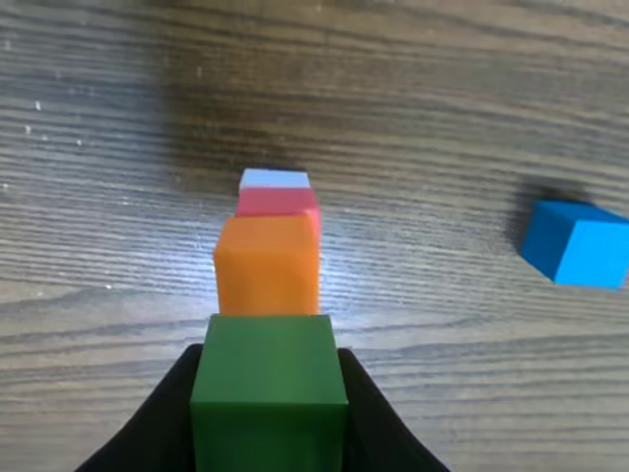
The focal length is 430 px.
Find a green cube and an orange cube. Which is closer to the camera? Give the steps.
Green cube: at (269, 374), depth ≈ 8.0 cm
Orange cube: at (267, 266), depth ≈ 10.6 cm
Comparison: 8.0 < 10.6
Answer: green cube
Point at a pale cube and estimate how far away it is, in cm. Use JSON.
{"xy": [275, 180], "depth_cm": 16.1}
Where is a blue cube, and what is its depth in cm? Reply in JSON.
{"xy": [581, 243], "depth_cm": 15.7}
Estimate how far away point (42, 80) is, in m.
0.166
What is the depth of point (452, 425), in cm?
22.2
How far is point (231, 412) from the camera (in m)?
0.075
